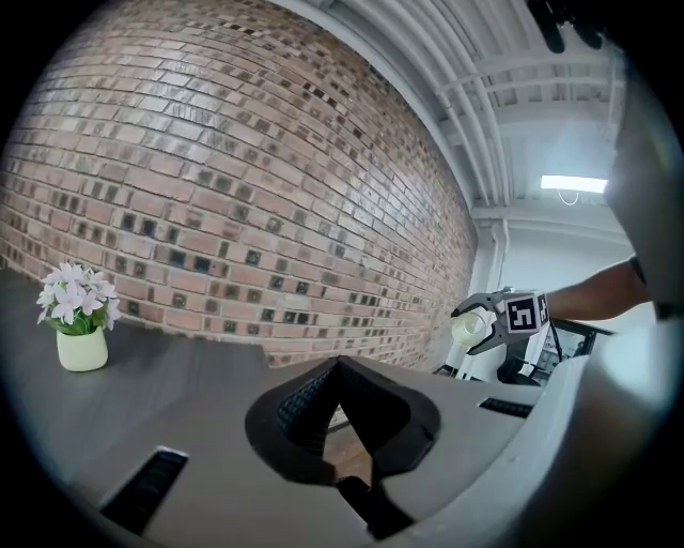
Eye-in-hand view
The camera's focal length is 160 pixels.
1. How far are point [353, 189] and point [208, 256] from each other (mm)?
About 587mm.
2. Give me the depth of point [207, 356]. I need it in mm.
About 342mm.
3. Work out how far point [208, 256] is from the camera's viewpoint. I need it in mm.
About 391mm.
4. Which is closer: point [362, 152], point [420, 146]?
Point [362, 152].
